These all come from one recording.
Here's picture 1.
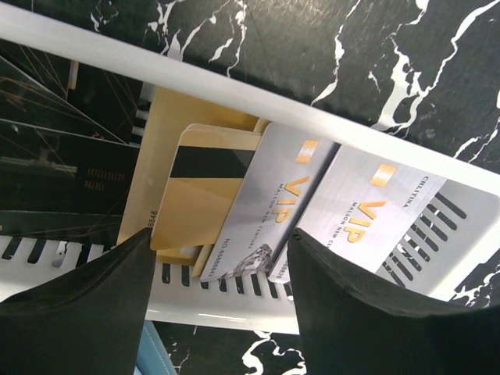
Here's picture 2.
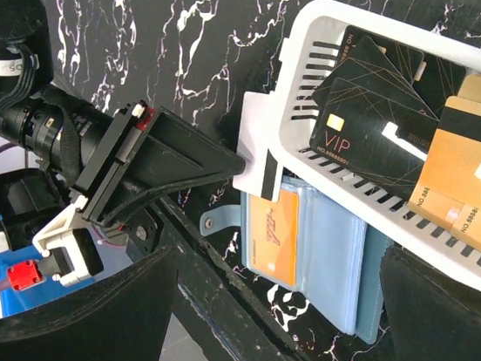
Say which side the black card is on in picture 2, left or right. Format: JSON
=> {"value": "right"}
